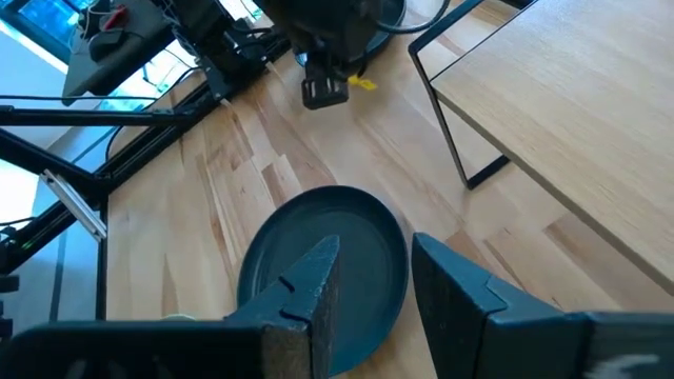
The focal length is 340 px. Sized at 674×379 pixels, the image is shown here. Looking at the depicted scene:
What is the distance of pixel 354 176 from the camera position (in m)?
0.429

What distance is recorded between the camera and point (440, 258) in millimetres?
83

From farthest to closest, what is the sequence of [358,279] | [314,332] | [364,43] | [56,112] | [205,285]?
[56,112] → [205,285] → [358,279] → [364,43] → [314,332]

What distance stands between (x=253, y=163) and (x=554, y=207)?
39.9 cm

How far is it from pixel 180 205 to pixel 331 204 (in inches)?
11.61

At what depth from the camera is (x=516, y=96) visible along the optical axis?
0.213 meters

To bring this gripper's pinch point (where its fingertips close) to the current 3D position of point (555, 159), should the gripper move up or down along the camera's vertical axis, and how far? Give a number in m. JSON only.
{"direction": "up", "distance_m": 0.035}

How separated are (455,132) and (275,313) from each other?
1.231 ft

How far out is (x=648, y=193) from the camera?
158mm

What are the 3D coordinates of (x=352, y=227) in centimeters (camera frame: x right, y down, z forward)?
(0.9, 4.2, 38.4)

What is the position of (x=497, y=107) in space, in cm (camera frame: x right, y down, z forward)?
(9.7, -5.2, 21.5)

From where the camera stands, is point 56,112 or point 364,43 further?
point 56,112

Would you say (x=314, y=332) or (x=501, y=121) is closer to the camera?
(x=314, y=332)

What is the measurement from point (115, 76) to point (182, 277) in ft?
2.201

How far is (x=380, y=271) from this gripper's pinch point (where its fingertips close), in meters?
0.247

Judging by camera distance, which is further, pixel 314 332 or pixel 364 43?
pixel 364 43

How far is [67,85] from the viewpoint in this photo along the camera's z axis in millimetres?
886

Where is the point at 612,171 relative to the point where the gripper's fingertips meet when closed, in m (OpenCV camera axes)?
(0.124, -0.028, 0.061)

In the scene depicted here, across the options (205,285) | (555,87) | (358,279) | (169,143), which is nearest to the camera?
(555,87)

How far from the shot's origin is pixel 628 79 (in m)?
0.188

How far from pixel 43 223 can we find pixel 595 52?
0.919 meters

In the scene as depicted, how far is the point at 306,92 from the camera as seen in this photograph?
0.415 metres

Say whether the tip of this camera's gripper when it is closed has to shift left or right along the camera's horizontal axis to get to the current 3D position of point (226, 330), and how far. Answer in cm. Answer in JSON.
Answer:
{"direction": "left", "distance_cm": 2.2}

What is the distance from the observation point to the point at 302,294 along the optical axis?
66mm

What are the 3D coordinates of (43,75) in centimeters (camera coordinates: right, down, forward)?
(-251.2, -96.1, 282.1)

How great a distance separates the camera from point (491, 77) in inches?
8.97

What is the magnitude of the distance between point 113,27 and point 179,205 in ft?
2.108
